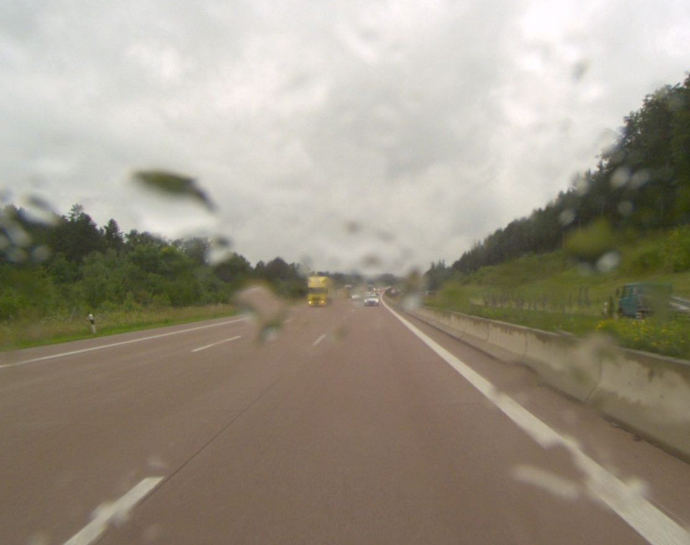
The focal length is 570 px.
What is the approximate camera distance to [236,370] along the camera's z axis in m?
13.0

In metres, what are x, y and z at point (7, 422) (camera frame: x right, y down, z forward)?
(-4.79, 2.16, 8.22)

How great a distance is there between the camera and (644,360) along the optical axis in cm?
650

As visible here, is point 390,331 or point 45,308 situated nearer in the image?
point 390,331

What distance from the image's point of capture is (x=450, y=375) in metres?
10.9

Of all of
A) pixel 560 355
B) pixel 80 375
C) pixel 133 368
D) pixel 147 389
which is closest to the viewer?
pixel 560 355

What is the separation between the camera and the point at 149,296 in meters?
73.9

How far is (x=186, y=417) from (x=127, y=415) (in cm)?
103

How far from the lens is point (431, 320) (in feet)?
89.8

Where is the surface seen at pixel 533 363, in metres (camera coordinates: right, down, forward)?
(3.40, 1.65, 9.94)

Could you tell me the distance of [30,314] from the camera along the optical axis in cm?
4493

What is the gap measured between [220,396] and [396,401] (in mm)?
3133

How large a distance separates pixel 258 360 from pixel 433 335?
26.0 ft

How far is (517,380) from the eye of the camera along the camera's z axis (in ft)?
33.2

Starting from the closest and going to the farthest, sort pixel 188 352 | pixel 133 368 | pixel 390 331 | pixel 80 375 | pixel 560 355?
pixel 560 355
pixel 80 375
pixel 133 368
pixel 188 352
pixel 390 331

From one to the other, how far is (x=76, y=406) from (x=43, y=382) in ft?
12.2

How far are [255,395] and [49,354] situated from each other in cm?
1175

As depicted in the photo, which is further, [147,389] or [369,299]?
[369,299]

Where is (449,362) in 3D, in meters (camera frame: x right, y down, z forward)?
(2.46, 2.12, 12.97)

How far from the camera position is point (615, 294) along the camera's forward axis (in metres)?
63.6

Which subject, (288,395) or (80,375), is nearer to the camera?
(288,395)

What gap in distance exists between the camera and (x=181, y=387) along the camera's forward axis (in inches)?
426

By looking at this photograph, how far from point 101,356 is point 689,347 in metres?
15.9
